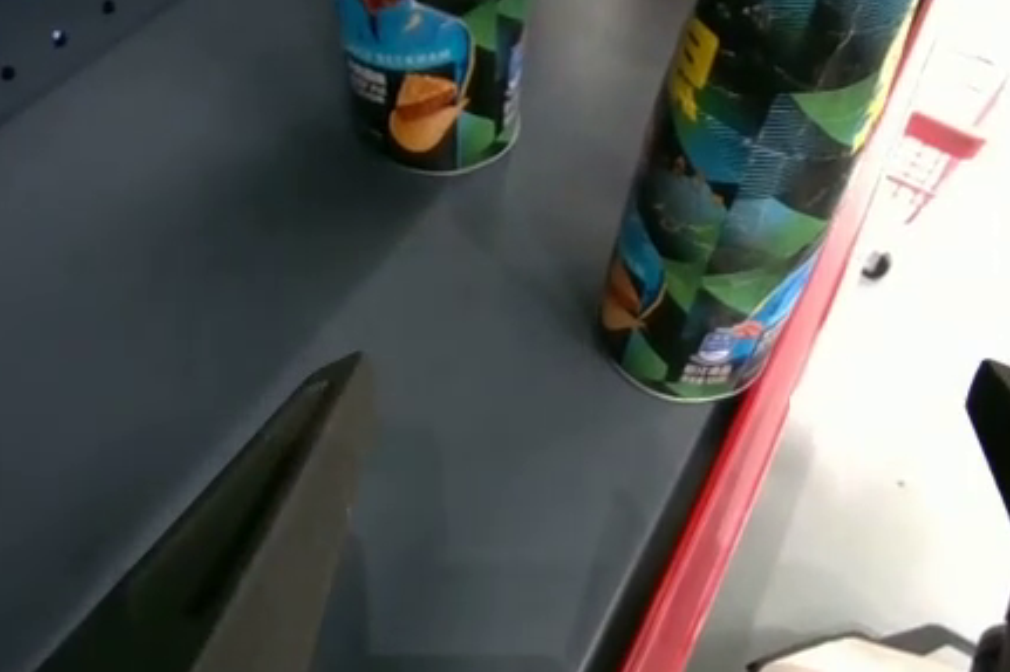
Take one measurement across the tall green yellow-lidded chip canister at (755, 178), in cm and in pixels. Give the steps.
Physical size ≈ 5.8 cm
Edge pixels: (644, 141), (838, 206)
Size in pixels = √((838 - 644)² + (206 - 141)²) = 205 px
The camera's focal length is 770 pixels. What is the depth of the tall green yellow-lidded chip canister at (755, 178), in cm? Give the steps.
Distance from the camera = focal length × physical size / size in pixels = 770 × 5.8 / 205 = 21.8 cm
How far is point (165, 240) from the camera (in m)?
0.27
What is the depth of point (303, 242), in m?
0.27
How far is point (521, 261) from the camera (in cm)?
28.1
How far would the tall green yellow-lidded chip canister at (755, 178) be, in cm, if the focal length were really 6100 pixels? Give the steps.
Distance from the camera = focal length × physical size / size in pixels = 6100 × 5.8 / 205 = 172.6 cm
